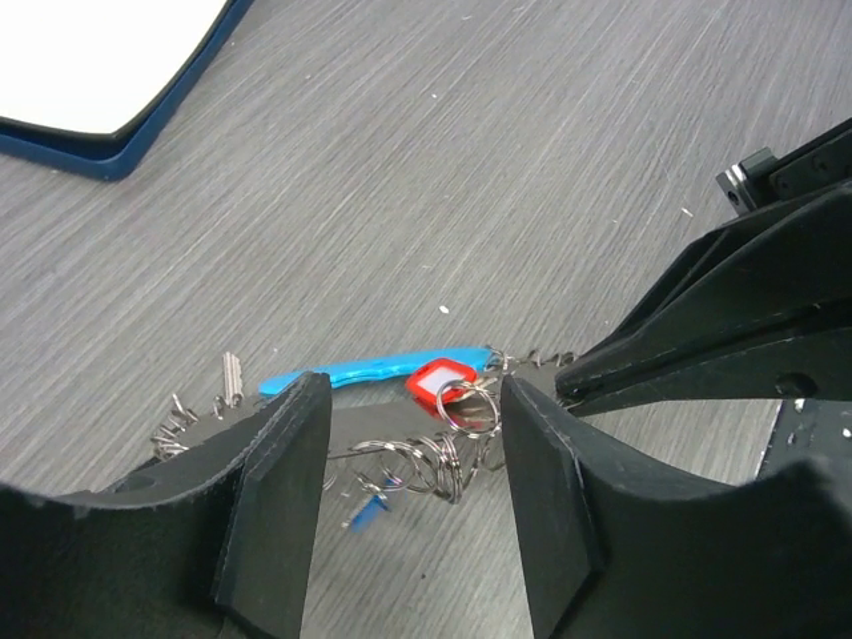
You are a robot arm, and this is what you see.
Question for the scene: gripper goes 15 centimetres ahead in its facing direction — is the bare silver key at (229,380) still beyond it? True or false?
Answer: False
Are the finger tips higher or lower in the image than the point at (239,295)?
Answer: The finger tips are lower in the image.
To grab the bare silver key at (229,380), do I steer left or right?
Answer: The bare silver key at (229,380) is positioned to the gripper's left.
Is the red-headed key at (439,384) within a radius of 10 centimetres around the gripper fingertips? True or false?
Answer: True
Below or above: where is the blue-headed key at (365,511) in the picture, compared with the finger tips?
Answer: In the picture, the blue-headed key at (365,511) is below the finger tips.
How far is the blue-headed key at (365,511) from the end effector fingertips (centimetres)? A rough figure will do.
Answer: The blue-headed key at (365,511) is located 12 centimetres from the end effector's fingertips.
